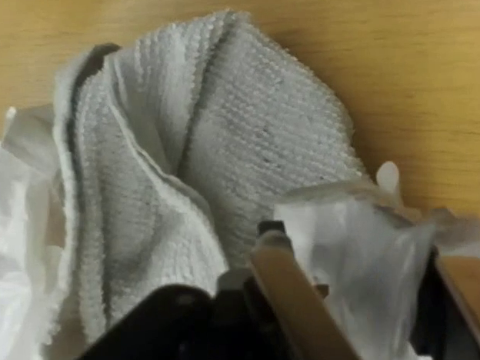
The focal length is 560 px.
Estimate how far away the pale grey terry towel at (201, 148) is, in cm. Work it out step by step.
Actual size ≈ 13.1 cm
Edge pixels: (65, 206), (332, 94)
Size in pixels = √((332 - 65)² + (206 - 94)²) = 290 px
Distance = focal length × actual size / size in pixels = 560 × 13.1 / 290 = 25.3 cm
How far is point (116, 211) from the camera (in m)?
0.256
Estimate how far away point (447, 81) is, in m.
0.265
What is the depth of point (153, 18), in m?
0.312
